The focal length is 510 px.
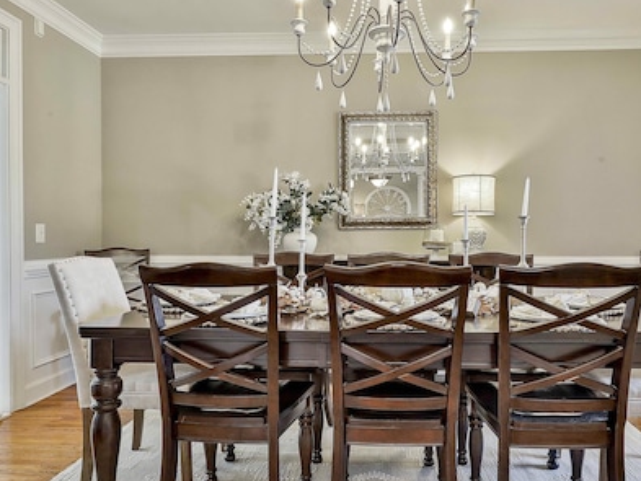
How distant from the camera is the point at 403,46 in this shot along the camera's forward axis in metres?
3.98

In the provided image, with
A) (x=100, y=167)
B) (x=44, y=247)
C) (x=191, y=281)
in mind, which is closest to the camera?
(x=191, y=281)

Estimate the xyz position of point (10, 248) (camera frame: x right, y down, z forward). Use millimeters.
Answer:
(-1913, 52, 3336)

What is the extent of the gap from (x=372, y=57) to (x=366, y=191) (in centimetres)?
107

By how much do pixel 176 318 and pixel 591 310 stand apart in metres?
1.51

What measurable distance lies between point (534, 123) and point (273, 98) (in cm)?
210

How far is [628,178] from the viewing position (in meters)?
3.82

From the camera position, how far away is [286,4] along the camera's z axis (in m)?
3.55

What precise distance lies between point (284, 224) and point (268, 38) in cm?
151

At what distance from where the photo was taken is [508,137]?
3.93 meters

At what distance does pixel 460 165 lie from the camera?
398 cm

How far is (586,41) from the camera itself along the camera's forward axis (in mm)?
3819

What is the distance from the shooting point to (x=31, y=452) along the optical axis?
267 centimetres

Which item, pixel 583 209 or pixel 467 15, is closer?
pixel 467 15

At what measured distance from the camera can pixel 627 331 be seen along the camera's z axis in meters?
1.51

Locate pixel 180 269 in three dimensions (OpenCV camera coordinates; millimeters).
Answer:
(-434, 92, 1633)

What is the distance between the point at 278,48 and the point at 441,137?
1.49 meters

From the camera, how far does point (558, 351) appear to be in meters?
1.63

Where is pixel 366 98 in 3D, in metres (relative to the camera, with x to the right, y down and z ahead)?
(0.38, -1.14, 4.06)

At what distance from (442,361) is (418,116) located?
8.99 ft

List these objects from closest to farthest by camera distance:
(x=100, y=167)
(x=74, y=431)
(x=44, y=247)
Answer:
(x=74, y=431), (x=44, y=247), (x=100, y=167)

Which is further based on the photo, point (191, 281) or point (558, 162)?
point (558, 162)

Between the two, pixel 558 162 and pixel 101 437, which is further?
pixel 558 162
